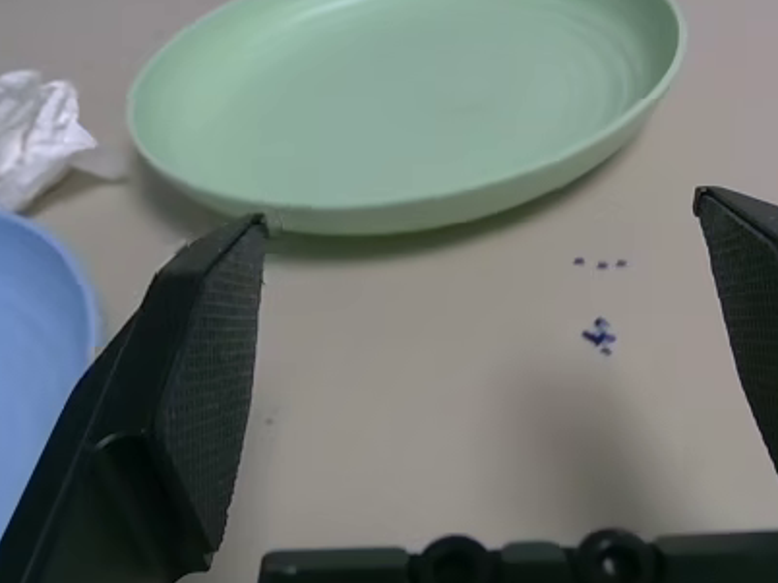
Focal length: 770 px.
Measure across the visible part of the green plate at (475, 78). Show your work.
Actual size ~ 18.1 cm
Opposite edges: (134, 136), (683, 44)
Size in pixels = sqrt((683 - 134)**2 + (136 - 44)**2) = 557 px
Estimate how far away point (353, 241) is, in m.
0.23
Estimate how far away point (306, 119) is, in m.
0.28
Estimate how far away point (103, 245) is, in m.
0.24
